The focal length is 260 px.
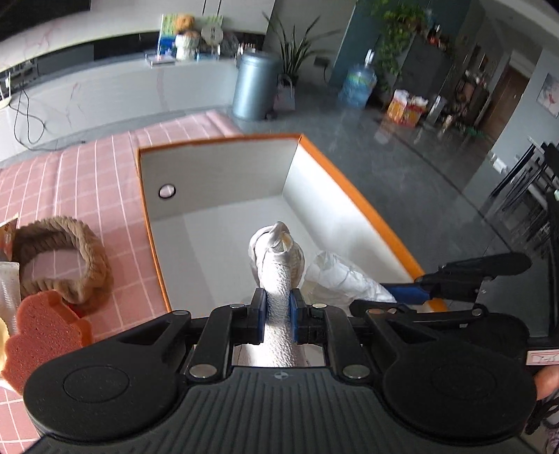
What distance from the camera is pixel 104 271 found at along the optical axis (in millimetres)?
208

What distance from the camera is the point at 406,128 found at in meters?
2.185

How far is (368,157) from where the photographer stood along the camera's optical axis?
1.503 metres

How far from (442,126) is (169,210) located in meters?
3.792

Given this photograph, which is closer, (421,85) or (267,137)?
(267,137)

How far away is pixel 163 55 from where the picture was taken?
1.136 metres

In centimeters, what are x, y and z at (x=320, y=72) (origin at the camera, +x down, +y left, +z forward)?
(-137.8, -33.3, 190.7)

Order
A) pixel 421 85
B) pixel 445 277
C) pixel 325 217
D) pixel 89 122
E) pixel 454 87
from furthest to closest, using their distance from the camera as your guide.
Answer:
pixel 454 87 > pixel 421 85 > pixel 89 122 > pixel 325 217 > pixel 445 277

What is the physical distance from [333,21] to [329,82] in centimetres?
60.3

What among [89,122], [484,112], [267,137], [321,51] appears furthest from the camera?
[484,112]

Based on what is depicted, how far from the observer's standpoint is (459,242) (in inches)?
47.42

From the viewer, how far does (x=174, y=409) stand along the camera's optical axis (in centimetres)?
4.5

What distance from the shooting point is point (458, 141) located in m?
2.728

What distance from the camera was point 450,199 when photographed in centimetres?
149.3

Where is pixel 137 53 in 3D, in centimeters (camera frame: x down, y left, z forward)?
(-105.3, 83.9, 107.3)

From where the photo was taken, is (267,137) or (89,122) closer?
(267,137)

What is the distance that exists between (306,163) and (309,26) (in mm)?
1864

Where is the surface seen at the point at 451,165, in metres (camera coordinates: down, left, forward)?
(-0.623, -1.542, 1.942)

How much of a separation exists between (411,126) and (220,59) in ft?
6.520

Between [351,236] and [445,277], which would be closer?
[445,277]

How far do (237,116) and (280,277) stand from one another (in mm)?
1503

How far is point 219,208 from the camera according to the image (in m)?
0.332

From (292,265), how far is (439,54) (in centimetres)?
314.6
